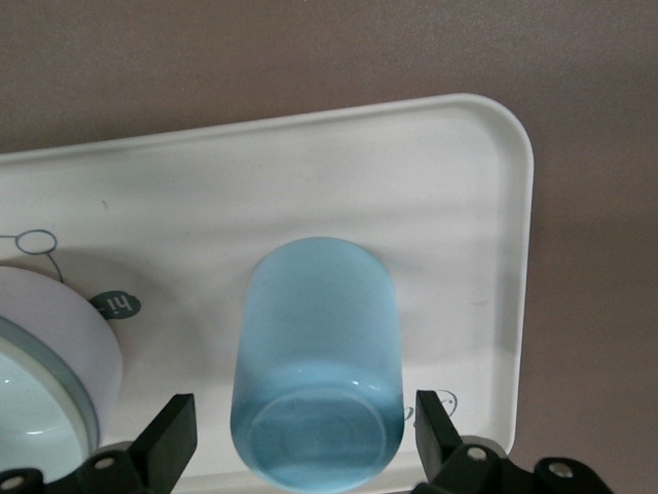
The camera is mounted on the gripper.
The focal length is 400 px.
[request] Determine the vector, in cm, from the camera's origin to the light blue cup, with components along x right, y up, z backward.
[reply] (-0.5, -3.3, -11.9)
